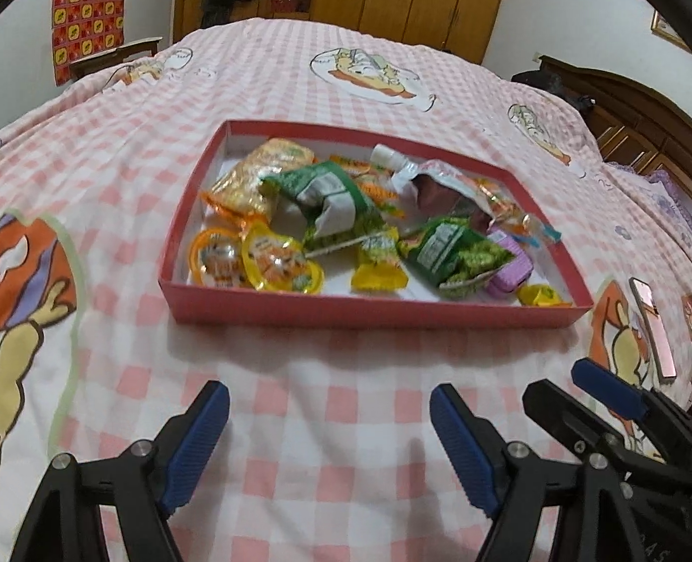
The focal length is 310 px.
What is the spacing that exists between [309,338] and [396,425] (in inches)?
2.37

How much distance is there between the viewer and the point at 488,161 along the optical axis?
15.56 inches

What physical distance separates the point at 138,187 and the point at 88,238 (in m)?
0.056

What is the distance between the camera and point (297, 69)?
1.629ft

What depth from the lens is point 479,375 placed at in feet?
0.526

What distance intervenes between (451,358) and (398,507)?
86mm

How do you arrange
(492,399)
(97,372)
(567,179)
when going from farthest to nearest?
(567,179) → (492,399) → (97,372)

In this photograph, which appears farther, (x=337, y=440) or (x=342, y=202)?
(x=342, y=202)

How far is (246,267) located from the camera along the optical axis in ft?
0.473

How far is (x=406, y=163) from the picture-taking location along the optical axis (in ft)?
0.720

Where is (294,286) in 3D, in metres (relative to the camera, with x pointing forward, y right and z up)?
(0.146, -0.025, -0.002)

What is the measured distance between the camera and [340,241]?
17.0 centimetres

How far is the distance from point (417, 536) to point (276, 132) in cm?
28.6

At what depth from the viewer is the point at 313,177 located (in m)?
0.163

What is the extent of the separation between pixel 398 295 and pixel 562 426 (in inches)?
4.50

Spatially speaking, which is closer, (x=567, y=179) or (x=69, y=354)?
(x=69, y=354)

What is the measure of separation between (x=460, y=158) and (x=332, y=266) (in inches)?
7.35

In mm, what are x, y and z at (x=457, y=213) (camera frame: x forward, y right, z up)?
(191, 74, 46)

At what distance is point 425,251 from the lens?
0.591 ft

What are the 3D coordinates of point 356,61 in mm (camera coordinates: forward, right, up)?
(614, 34, 543)

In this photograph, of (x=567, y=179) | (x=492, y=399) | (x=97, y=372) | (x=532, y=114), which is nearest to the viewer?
(x=97, y=372)

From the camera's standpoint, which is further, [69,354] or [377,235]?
[377,235]

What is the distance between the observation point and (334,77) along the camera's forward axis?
1.718 ft
